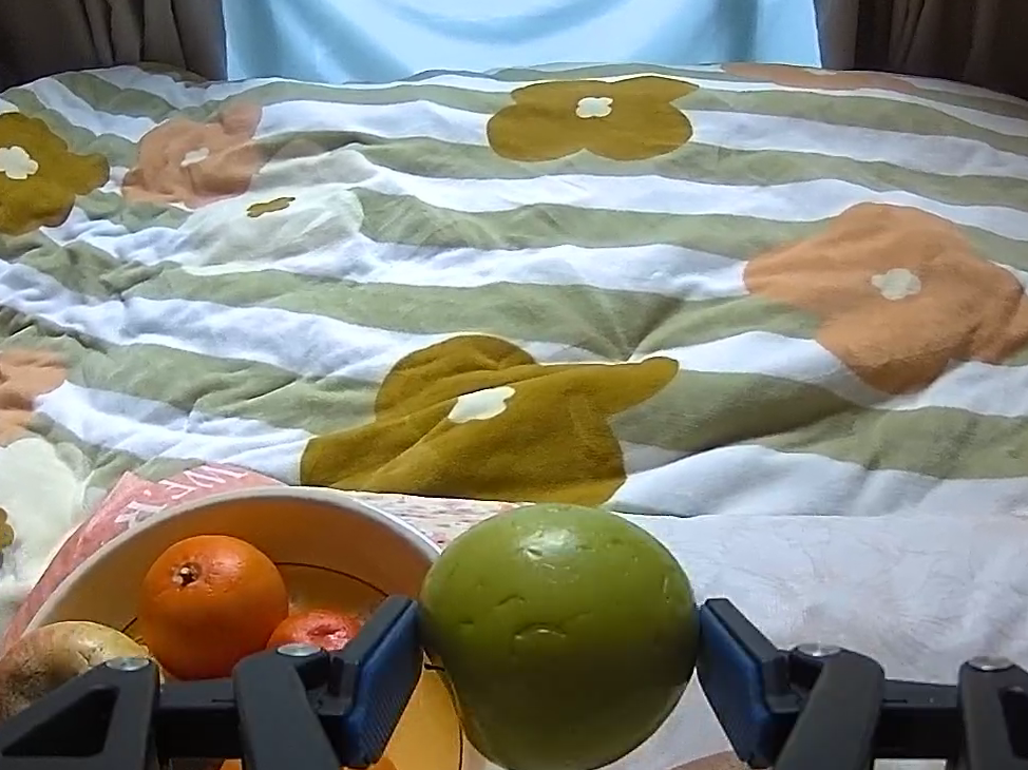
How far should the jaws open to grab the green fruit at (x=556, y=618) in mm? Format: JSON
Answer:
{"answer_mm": 44}
